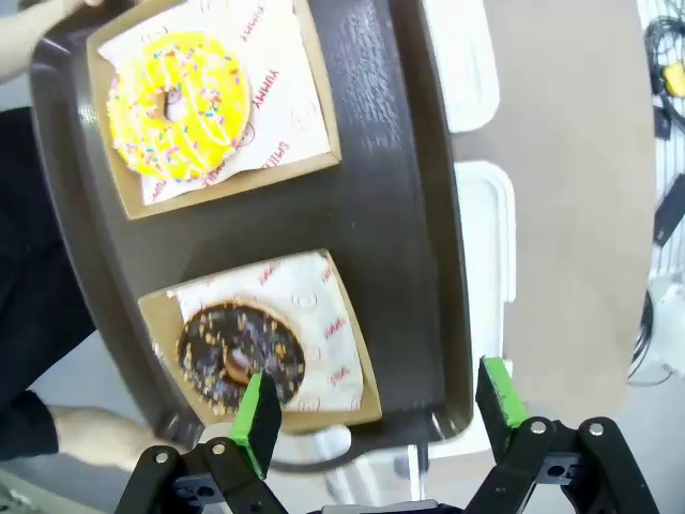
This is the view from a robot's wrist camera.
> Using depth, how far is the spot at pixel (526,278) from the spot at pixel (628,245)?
17.3 centimetres
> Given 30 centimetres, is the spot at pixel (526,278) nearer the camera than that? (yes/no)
No
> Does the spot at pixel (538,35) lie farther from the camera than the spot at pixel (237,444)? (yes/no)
Yes
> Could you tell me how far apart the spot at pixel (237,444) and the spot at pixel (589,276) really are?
52.9 centimetres
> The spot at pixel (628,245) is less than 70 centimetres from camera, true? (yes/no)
Yes
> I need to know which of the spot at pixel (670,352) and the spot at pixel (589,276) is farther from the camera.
The spot at pixel (670,352)
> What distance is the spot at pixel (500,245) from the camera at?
44.2 centimetres
